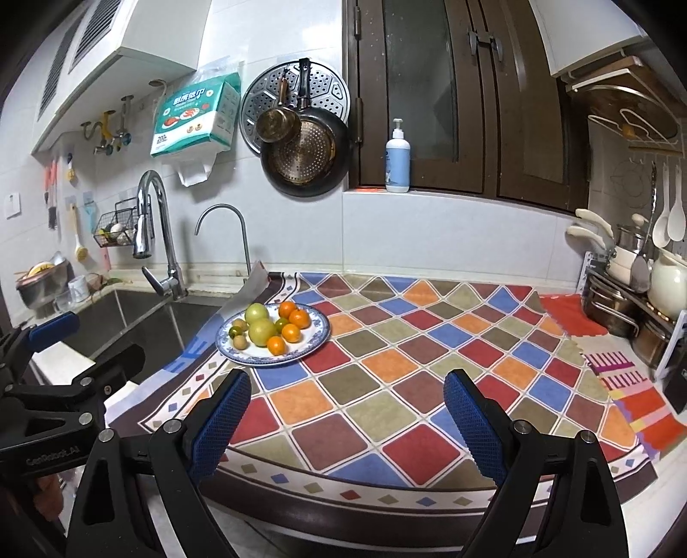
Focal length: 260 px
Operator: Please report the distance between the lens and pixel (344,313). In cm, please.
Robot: 56.9 cm.
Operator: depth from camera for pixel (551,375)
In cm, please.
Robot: 34.7 cm.
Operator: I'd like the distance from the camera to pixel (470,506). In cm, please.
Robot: 18.2 cm.
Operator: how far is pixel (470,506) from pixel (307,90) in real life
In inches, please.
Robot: 31.5 in.
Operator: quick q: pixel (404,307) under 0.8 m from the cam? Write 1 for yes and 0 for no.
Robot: 1
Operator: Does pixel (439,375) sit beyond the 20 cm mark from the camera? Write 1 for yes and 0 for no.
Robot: 1
